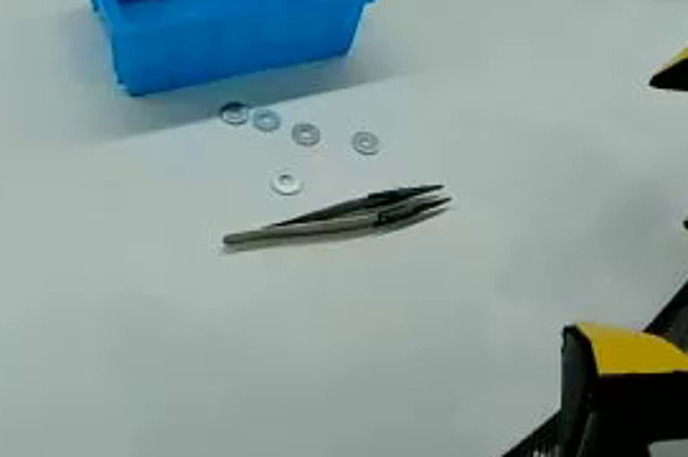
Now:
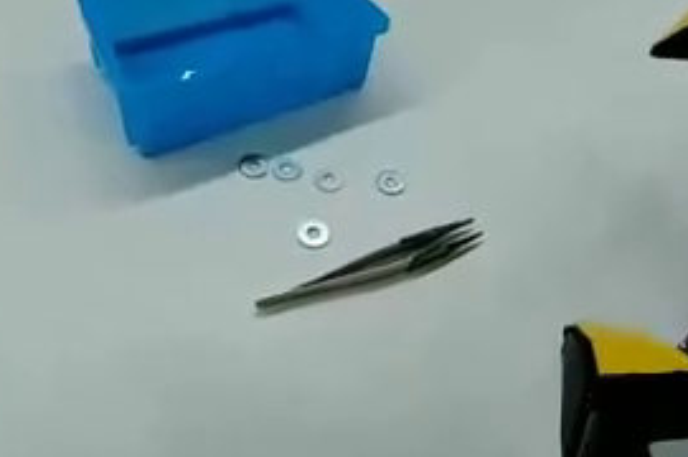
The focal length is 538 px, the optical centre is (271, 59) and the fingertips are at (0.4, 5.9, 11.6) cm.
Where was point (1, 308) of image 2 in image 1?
out of view
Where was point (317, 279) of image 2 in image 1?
[284, 222]
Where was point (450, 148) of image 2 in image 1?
[430, 117]
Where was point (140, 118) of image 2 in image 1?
[131, 60]
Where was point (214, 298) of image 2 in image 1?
[187, 235]
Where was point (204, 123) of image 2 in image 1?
[191, 71]
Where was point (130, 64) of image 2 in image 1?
[127, 12]
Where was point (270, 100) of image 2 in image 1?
[257, 56]
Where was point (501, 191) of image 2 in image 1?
[482, 168]
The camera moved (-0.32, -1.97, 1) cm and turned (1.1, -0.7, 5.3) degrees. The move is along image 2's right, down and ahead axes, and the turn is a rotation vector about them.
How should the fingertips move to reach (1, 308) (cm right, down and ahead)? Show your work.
In image 1: out of view, so can't triangulate
Depth: about 21.3 cm
Right of the camera: about -12.9 cm
Down from the camera: about 11.9 cm
From the fingertips = (right, down, depth) - fingertips = (-12.9, 11.9, 21.3) - (0.4, 5.9, 11.6) = (-13.3, 6.0, 9.7) cm
Between the fingers? no
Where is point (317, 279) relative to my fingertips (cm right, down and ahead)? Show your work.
In image 1: (284, 222)
Lens distortion: too large to triangulate
Depth: about 24.0 cm
Right of the camera: about 2.2 cm
Down from the camera: about 10.4 cm
From the fingertips = (right, down, depth) - fingertips = (2.2, 10.4, 24.0) - (0.4, 5.9, 11.6) = (1.8, 4.5, 12.4) cm
Between the fingers? no
